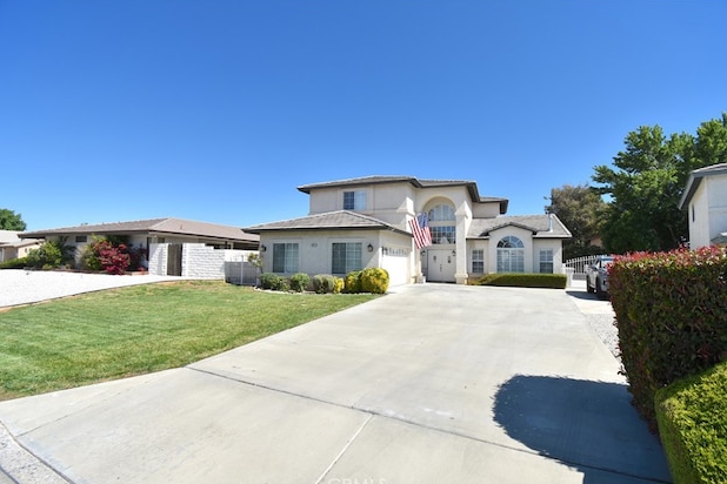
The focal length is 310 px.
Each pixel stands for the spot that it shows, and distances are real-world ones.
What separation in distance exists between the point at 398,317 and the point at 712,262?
7.50m

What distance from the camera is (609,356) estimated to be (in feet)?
19.8

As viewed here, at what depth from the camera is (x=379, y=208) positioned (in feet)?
74.7

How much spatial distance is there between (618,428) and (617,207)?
32.7 metres

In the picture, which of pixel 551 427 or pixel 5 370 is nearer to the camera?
pixel 551 427

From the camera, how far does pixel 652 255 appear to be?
3603 millimetres

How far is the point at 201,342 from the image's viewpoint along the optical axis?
268 inches

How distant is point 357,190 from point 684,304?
21545 millimetres

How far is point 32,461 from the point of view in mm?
3019

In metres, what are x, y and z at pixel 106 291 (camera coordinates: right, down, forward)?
(-12.49, 2.44, 15.22)

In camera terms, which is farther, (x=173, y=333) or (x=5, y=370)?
(x=173, y=333)

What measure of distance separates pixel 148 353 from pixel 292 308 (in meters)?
5.28

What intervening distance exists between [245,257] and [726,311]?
21899 millimetres

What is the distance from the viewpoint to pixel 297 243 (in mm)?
19153

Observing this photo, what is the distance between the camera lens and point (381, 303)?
12418 millimetres

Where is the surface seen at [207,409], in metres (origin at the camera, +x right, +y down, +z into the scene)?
(-1.95, 2.09, 3.89)

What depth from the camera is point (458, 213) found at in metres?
23.9

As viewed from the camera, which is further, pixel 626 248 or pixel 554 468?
pixel 626 248

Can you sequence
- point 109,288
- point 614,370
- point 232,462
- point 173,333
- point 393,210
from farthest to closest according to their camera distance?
1. point 393,210
2. point 109,288
3. point 173,333
4. point 614,370
5. point 232,462

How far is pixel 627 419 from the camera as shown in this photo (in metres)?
3.56

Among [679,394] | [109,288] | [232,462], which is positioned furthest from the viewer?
[109,288]

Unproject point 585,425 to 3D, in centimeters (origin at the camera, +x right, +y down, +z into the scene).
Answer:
(246, 205, 345)

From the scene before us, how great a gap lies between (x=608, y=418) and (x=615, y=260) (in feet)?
6.37
